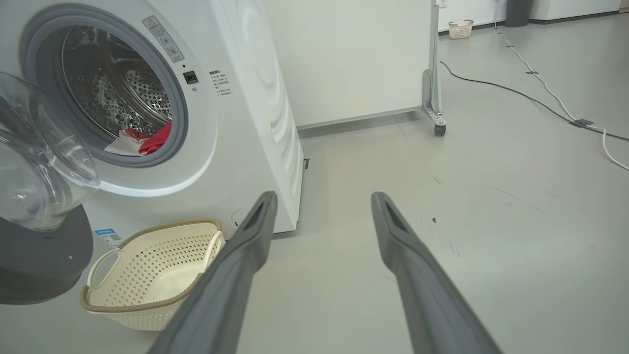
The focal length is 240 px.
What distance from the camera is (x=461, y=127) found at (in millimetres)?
1053

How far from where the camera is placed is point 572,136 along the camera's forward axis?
2.787 feet

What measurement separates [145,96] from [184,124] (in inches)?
15.52

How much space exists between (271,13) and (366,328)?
40.81 inches

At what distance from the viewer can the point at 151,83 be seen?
780 millimetres

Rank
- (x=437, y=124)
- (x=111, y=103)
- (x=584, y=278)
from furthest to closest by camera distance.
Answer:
(x=437, y=124) > (x=111, y=103) > (x=584, y=278)

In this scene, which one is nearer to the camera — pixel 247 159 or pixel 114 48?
pixel 247 159

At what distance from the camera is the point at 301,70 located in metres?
1.003

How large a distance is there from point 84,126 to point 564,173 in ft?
4.358

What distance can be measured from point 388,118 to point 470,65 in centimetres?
92.8

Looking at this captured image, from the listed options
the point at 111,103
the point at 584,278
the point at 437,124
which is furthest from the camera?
the point at 437,124

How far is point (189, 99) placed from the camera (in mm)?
492

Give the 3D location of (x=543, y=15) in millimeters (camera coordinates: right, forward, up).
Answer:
(2282, 2268, 1762)

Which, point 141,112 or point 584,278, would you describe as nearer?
point 584,278

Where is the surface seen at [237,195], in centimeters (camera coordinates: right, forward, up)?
(-19.4, 62.0, -0.5)

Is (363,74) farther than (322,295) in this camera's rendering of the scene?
Yes

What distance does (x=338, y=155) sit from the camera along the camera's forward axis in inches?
41.98

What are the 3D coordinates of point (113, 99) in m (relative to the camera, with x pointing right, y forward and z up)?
(-0.579, 0.692, 0.271)

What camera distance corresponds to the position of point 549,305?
45.2 cm

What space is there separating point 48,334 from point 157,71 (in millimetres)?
776

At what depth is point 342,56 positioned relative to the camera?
0.972 m

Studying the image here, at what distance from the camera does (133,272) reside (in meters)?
0.622

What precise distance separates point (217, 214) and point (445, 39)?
9.078 ft
